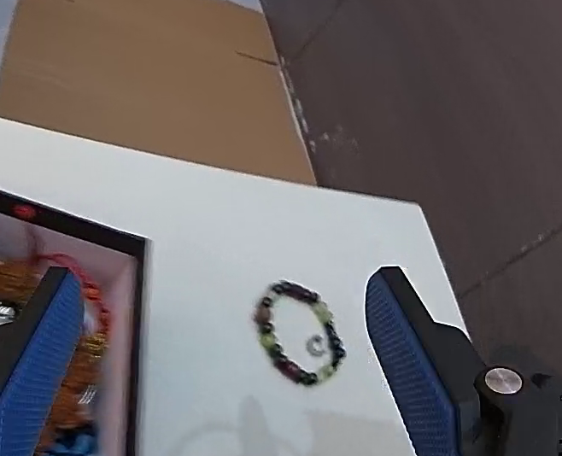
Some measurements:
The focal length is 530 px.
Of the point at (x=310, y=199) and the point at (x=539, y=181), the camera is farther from the point at (x=539, y=181).
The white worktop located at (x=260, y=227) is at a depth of 35.0 cm.
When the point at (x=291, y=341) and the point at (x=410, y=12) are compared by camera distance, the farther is the point at (x=410, y=12).
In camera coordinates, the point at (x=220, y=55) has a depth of 120.4 cm.
